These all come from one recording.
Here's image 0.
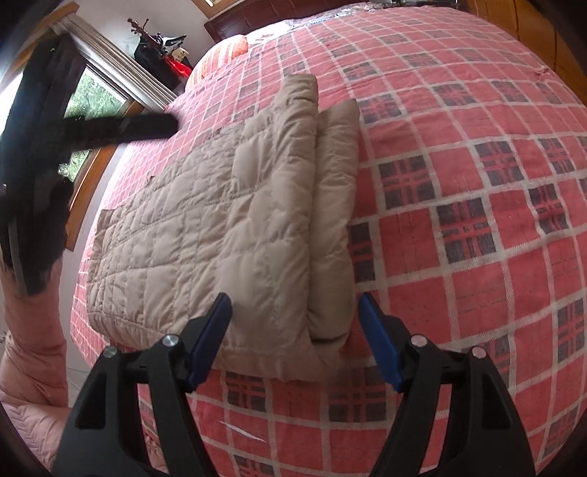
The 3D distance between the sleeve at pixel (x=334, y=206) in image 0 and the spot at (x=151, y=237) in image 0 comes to 20.1cm.
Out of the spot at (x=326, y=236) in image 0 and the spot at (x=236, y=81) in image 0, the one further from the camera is the spot at (x=236, y=81) in image 0.
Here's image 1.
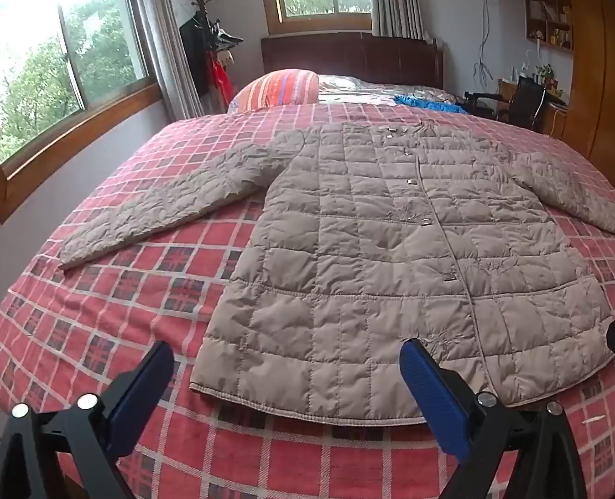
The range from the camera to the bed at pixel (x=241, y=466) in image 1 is 16.0cm.
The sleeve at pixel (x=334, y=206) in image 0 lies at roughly 13.1cm from the camera.
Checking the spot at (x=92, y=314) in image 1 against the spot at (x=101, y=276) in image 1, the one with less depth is the spot at (x=92, y=314) in image 1.
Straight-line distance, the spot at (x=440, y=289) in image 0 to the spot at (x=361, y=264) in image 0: 6.1cm.
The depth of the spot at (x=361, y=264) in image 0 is 16.0cm.
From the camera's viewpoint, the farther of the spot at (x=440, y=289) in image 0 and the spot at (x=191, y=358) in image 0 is the spot at (x=440, y=289) in image 0.
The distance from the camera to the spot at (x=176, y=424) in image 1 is 18.4cm.
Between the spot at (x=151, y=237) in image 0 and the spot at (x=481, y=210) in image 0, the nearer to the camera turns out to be the spot at (x=481, y=210) in image 0.
